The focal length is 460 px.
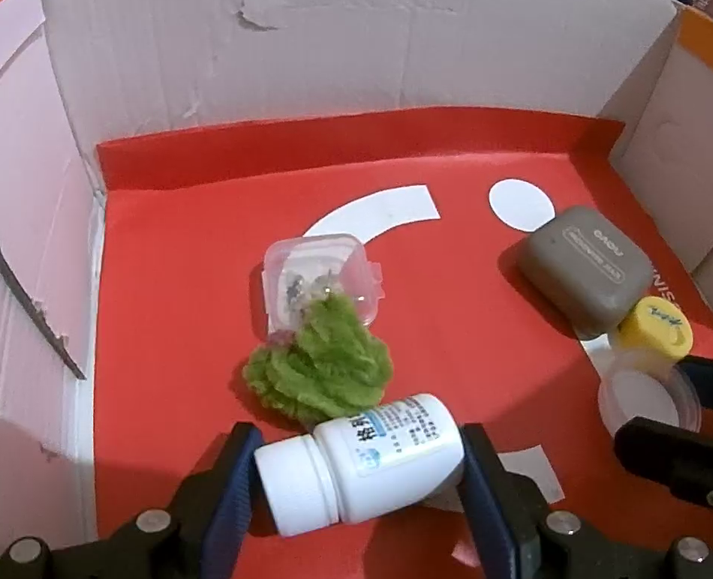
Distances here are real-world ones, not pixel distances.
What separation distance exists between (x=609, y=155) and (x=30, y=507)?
0.29 metres

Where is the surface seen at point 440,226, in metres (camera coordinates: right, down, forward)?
(0.034, -0.026, 0.184)

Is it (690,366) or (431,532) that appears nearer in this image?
(431,532)

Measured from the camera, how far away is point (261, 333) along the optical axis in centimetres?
14.7

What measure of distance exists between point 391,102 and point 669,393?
6.19 inches

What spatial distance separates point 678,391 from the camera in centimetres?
12.9

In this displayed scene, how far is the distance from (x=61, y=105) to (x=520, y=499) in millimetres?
188

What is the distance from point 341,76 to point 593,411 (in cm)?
15.6

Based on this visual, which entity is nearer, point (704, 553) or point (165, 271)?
point (704, 553)

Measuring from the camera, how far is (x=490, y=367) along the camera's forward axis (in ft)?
0.48

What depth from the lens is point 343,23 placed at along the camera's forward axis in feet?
0.50

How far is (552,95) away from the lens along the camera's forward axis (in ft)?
0.64

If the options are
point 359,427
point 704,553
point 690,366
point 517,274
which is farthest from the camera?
point 517,274

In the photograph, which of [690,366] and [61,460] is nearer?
[61,460]

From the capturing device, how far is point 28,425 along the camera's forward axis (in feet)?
0.30

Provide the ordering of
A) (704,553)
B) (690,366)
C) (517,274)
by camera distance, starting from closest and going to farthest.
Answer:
(704,553)
(690,366)
(517,274)

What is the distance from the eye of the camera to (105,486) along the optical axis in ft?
0.36

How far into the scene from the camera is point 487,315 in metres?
0.16

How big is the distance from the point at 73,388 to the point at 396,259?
12.3 centimetres

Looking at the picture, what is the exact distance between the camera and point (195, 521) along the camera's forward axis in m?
0.08

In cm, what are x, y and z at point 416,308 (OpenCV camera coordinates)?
(2.1, 0.7, 15.9)

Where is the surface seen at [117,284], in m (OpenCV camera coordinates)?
(-0.087, -0.003, 0.152)

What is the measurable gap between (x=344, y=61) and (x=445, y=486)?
15.2cm
